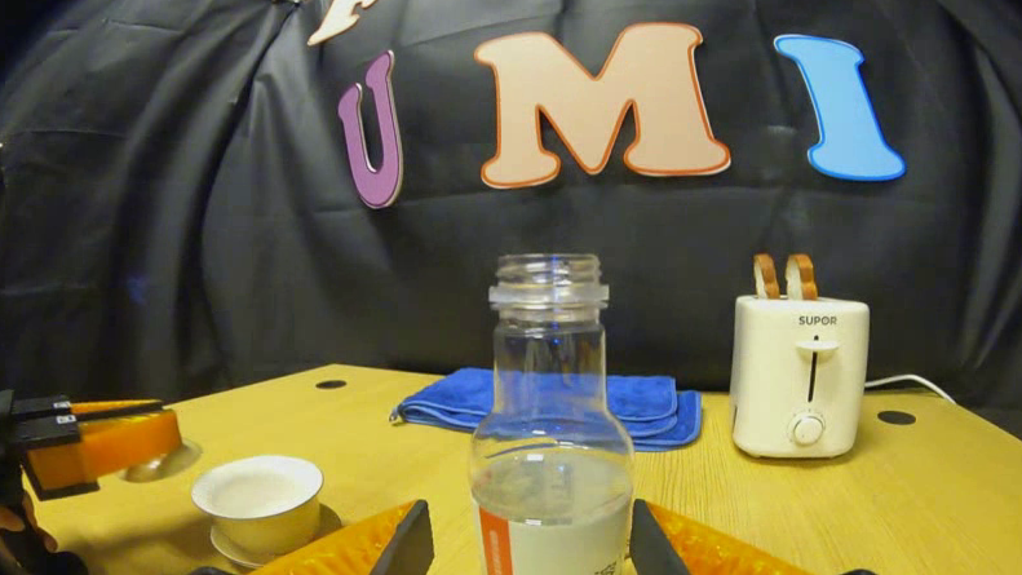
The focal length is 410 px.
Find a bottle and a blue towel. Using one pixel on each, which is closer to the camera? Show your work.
Bottle: pixel (551, 485), depth ~ 11.7 cm
Blue towel: pixel (660, 414), depth ~ 43.4 cm
Depths: 11.7 < 43.4
Closer to the camera: bottle
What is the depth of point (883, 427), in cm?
35.6
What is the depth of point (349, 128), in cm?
70.0
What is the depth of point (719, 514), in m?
0.26
